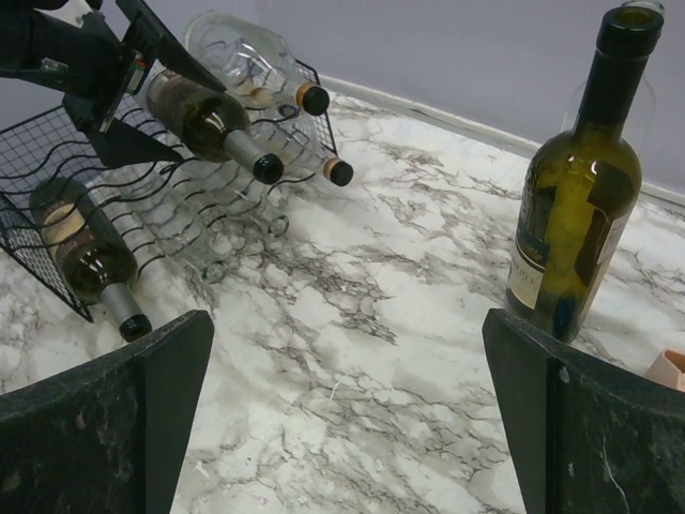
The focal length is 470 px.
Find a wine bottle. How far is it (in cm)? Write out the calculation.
Location: (581, 186)
Edge pixels: (540, 147), (639, 188)
Size in pixels = √((639 - 540)² + (188 - 147)²) = 107 px
Actual size ≈ 6.9 cm
Depth = focal length · actual size / size in pixels = 470 · 6.9 / 107 = 30.3 cm
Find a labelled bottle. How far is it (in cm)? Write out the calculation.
Location: (200, 112)
Edge pixels: (192, 151), (234, 100)
Size in pixels = √((234 - 192)² + (151 - 100)²) = 66 px
Actual size ≈ 6.9 cm
Depth = focal length · actual size / size in pixels = 470 · 6.9 / 66 = 49.1 cm
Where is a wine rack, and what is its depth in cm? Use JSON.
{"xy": [27, 155], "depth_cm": 66.0}
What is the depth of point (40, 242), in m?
0.59
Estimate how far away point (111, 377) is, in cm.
9.2
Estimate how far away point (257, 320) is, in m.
0.50
